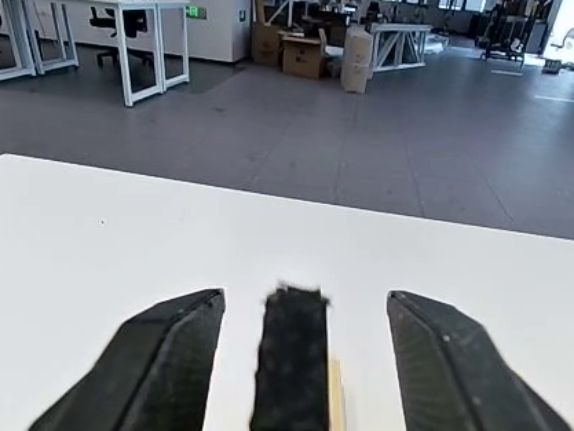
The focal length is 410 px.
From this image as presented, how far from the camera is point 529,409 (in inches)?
2.10

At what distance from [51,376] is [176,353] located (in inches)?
7.71

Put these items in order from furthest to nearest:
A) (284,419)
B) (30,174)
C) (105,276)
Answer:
(30,174)
(105,276)
(284,419)

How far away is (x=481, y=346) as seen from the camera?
0.065 metres

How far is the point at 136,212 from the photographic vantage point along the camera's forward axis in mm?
391

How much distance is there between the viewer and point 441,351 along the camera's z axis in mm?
64

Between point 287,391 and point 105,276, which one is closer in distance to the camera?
point 287,391

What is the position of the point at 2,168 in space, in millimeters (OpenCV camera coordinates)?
(-283, -44, 449)

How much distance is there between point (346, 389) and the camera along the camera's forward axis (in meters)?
0.221

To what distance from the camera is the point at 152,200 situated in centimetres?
41.5

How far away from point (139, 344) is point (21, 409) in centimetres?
18.7

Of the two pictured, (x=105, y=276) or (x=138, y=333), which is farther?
(x=105, y=276)

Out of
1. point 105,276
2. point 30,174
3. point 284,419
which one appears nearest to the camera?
point 284,419

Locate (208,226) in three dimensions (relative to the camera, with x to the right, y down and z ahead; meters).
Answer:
(-0.070, 0.011, 0.380)

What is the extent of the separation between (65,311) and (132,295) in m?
0.040

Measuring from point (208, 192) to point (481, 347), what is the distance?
0.396 meters

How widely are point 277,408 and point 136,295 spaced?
0.246 m

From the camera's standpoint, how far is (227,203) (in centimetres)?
42.2

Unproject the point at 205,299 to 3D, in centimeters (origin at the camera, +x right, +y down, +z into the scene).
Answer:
(-1.7, 1.8, 8.8)

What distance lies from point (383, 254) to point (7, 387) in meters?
0.277

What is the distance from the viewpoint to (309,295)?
0.080 m

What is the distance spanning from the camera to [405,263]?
1.143 ft
